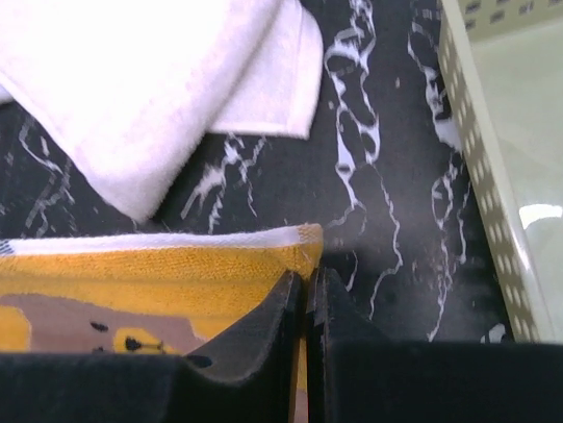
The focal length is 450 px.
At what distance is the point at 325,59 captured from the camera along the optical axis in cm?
26.1

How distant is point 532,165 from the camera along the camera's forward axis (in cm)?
22.4

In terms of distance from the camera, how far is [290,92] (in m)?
0.256

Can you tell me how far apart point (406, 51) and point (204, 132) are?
0.403ft

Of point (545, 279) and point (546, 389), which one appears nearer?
point (546, 389)

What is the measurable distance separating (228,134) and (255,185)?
0.035 m

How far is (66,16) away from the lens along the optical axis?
26.8 centimetres

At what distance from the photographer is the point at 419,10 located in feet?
0.823

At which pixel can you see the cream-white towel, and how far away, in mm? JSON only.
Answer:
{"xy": [129, 75], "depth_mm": 254}

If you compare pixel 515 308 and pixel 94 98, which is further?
pixel 94 98

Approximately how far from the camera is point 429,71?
246 mm

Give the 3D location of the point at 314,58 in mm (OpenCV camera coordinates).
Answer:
(19, -85, 255)

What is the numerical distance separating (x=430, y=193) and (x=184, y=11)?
0.161 meters

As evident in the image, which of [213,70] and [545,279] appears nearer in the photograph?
[545,279]

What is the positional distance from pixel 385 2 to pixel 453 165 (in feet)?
0.335

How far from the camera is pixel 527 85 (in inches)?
9.01

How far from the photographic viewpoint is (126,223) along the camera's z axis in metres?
0.279

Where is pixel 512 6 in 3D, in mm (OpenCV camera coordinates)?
(112, -99, 209)
